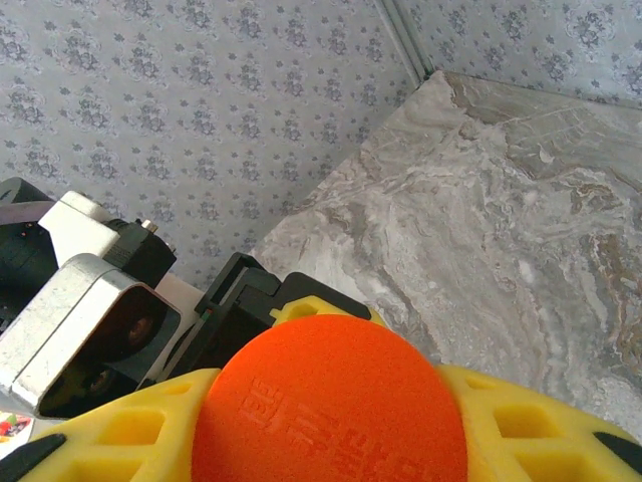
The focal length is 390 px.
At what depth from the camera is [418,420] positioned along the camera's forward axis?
69mm

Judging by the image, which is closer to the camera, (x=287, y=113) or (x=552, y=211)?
(x=552, y=211)

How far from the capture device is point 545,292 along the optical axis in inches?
17.11

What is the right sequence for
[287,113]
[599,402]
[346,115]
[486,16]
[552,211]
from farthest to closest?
[346,115] → [287,113] → [486,16] → [552,211] → [599,402]

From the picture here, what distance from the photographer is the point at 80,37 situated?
57.1 cm

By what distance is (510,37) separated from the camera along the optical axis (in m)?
0.59

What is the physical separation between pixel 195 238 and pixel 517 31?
0.67 m

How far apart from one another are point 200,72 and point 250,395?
69.9 centimetres

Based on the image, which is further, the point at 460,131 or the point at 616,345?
the point at 460,131

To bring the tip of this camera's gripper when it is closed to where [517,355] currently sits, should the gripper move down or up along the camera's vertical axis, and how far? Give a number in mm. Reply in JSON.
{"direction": "down", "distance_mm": 87}

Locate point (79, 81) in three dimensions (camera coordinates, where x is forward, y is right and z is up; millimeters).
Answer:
(595, -372, 245)

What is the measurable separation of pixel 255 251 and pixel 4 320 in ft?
2.02

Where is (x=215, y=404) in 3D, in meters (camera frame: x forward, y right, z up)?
(0.073, -0.020, -0.030)

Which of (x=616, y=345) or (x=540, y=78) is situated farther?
(x=540, y=78)

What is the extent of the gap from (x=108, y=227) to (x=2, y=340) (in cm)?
4.4

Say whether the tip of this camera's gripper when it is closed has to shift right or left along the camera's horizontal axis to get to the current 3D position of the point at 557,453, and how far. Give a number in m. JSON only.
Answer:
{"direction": "right", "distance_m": 0.033}

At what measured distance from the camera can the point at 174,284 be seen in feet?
0.54

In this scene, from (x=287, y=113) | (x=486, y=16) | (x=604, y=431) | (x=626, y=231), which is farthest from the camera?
(x=287, y=113)

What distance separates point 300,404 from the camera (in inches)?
2.78

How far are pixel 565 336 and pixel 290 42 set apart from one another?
0.63 metres

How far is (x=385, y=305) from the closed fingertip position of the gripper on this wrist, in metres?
0.46

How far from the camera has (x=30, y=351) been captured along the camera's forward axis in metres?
0.10

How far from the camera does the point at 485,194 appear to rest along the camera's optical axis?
0.56 metres

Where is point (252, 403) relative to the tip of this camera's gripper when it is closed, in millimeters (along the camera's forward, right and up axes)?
(-22, -14, 6)

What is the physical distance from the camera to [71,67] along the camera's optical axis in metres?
0.58

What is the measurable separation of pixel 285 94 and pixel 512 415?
0.75 m

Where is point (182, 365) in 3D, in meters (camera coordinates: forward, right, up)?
(0.160, -0.058, -0.051)
